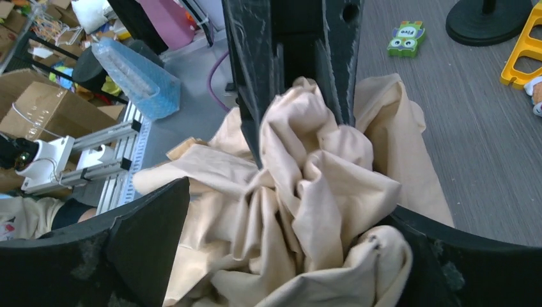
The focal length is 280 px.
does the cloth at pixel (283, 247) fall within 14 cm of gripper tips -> yes
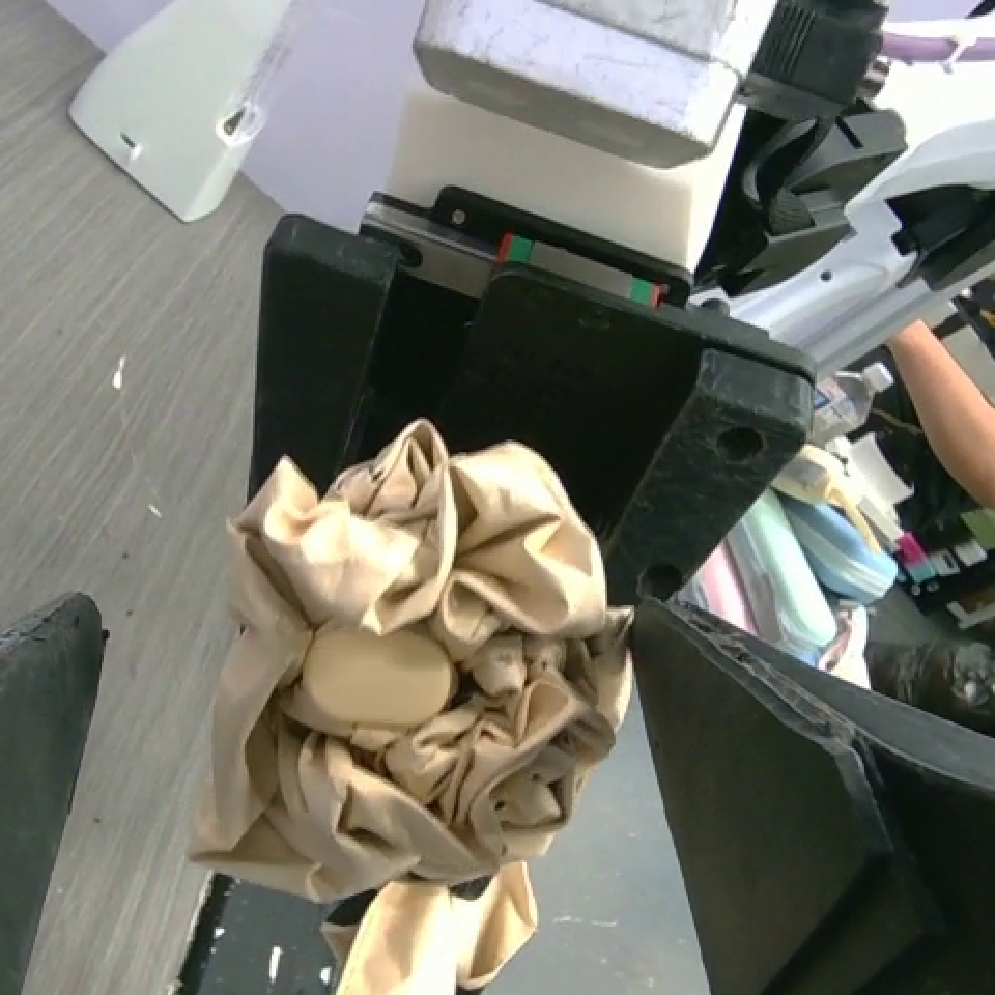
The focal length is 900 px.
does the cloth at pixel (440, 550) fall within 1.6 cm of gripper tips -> no
